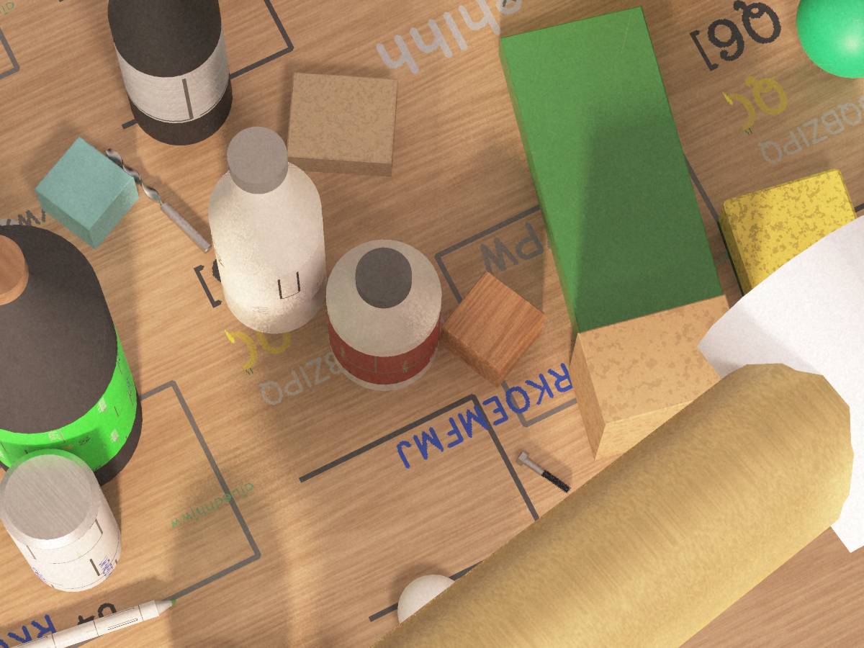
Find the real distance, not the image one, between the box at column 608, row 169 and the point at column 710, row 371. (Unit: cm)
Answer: About 15 cm
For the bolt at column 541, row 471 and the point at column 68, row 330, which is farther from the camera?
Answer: The bolt at column 541, row 471
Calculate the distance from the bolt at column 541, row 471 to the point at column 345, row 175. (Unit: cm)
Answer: About 21 cm
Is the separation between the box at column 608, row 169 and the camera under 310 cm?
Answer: Yes
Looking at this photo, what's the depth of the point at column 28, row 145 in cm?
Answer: About 169 cm
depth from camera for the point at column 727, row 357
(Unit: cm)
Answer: About 124 cm
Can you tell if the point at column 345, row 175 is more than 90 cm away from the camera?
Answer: Yes
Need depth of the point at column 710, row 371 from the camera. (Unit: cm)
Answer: About 157 cm
